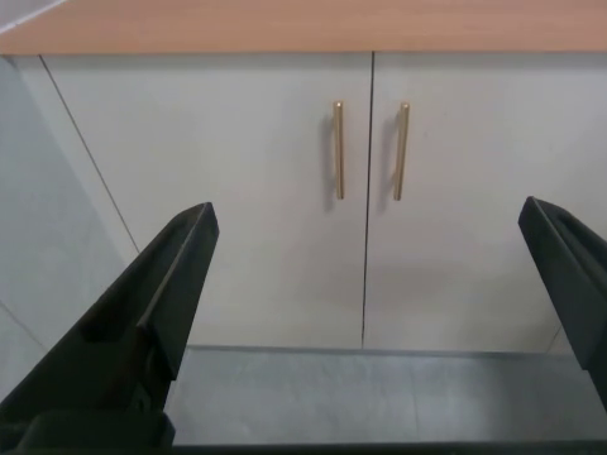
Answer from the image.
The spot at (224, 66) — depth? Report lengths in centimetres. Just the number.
47.9
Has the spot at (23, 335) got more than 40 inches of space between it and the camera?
no
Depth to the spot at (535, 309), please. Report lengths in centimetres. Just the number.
74.1
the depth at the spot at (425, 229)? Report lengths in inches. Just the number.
24.4
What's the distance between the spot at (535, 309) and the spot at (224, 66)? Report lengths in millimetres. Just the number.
680
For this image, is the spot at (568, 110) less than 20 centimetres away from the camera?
no
